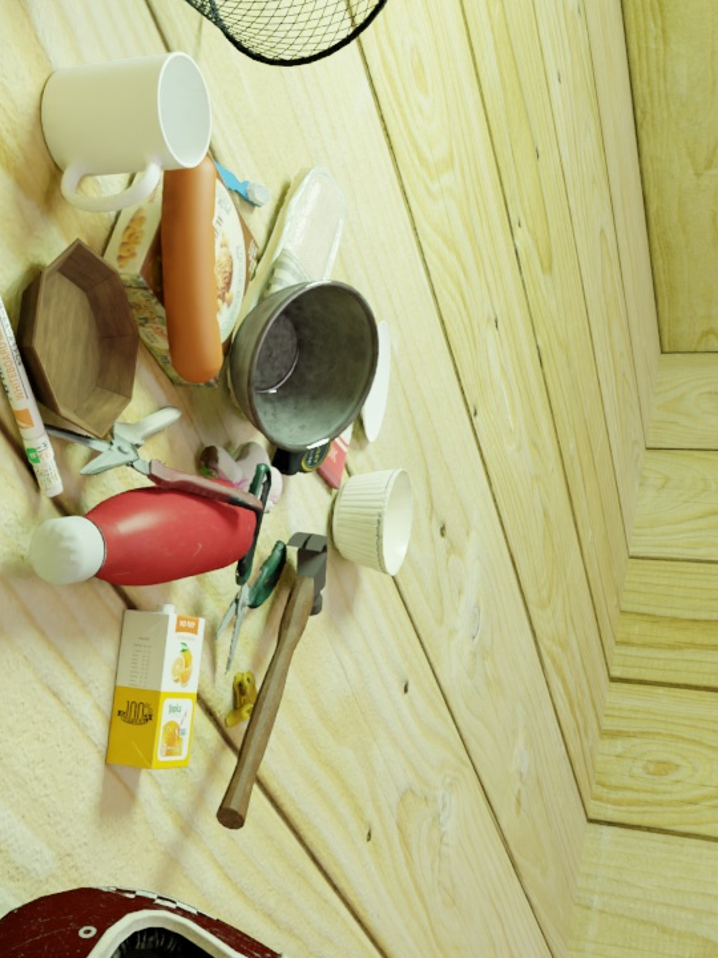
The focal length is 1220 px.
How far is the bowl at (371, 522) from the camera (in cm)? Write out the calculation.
Edges: (387, 469), (387, 575)
Physical span across the line of sight ~ 11.4 cm
Apparent span = 575 - 469 = 106 px
Depth = focal length * physical span / apparent span = 1220 * 11.4 / 106 = 131.2 cm
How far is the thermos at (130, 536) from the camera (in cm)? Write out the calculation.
Edges: (27, 550), (259, 524)
Physical span across the line of sight ~ 16.9 cm
Apparent span = sqrt((259 - 27)**2 + (550 - 524)**2) = 233 px
Depth = focal length * physical span / apparent span = 1220 * 16.9 / 233 = 88.5 cm
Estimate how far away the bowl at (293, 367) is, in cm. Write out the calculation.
Edges: (302, 283), (302, 453)
Physical span across the line of sight ~ 14.3 cm
Apparent span = 453 - 283 = 170 px
Depth = focal length * physical span / apparent span = 1220 * 14.3 / 170 = 102.6 cm
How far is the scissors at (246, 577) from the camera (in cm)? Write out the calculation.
Edges: (271, 465), (227, 672)
Physical span across the line of sight ~ 18.7 cm
Apparent span = sqrt((271 - 227)**2 + (672 - 465)**2) = 212 px
Depth = focal length * physical span / apparent span = 1220 * 18.7 / 212 = 107.6 cm
